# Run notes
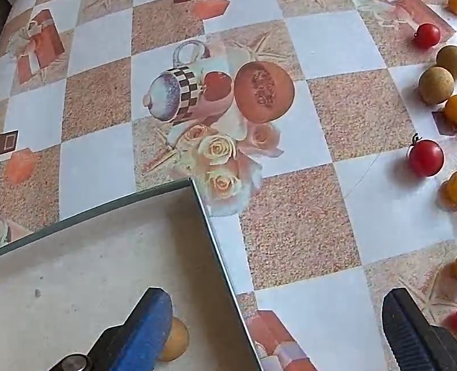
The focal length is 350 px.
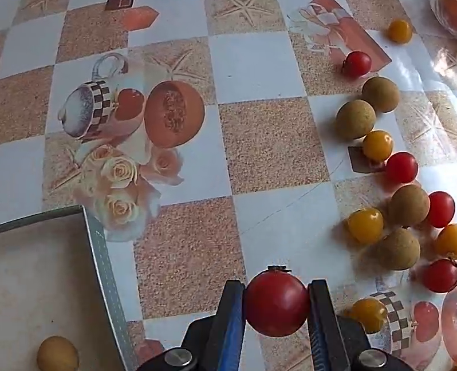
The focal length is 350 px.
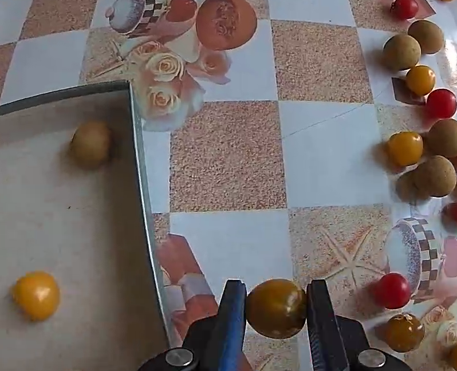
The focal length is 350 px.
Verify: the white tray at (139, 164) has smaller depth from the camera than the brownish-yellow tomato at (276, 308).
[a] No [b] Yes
[a] No
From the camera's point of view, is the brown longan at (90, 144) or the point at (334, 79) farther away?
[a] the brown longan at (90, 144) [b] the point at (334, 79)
[b] the point at (334, 79)
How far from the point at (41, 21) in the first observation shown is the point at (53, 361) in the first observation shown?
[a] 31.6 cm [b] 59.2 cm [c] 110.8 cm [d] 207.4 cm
[a] 31.6 cm
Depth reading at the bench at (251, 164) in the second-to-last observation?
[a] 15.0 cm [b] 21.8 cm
[b] 21.8 cm
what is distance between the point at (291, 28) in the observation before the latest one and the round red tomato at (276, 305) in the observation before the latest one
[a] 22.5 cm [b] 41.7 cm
[a] 22.5 cm
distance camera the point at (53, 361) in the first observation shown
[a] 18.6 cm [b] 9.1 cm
[a] 18.6 cm
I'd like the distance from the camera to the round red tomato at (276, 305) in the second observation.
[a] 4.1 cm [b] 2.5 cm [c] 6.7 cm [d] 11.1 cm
[d] 11.1 cm
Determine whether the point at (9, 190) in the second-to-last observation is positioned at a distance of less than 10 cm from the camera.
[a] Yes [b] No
[b] No
